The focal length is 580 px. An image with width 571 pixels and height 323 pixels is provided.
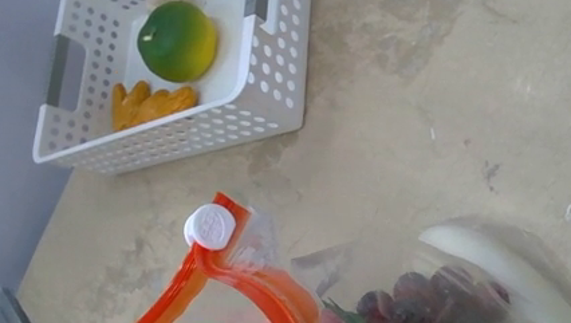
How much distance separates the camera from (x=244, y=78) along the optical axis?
409mm

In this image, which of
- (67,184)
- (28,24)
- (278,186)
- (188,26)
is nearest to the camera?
(278,186)

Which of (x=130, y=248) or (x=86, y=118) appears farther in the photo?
(x=86, y=118)

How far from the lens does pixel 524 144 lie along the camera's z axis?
352mm

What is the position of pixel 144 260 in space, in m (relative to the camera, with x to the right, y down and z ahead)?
(-0.137, 0.097, 0.564)

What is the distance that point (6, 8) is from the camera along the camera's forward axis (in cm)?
63.0

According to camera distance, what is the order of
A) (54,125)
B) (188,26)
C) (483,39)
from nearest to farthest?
(483,39)
(188,26)
(54,125)

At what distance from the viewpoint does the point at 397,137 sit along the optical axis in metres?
0.41

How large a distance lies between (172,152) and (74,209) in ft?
0.67

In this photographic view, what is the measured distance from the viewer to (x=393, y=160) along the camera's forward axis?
0.41m

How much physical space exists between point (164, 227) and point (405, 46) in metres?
0.28

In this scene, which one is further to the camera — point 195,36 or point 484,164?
point 195,36

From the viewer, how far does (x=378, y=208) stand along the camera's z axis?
1.335 ft

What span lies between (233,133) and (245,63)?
8.8cm

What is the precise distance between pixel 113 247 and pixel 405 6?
0.37 m

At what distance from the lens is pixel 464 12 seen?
409 millimetres

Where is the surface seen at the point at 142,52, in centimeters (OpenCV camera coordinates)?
(-13.4, -10.1, 56.6)

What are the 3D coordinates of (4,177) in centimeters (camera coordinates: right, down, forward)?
(-32.6, 2.0, 68.9)

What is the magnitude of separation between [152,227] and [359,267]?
0.814 feet

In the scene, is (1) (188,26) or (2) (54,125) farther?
(2) (54,125)

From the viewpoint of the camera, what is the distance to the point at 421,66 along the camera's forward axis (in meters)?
0.42

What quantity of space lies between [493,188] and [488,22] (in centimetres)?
11.7

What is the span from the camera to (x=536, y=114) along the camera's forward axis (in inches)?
13.88
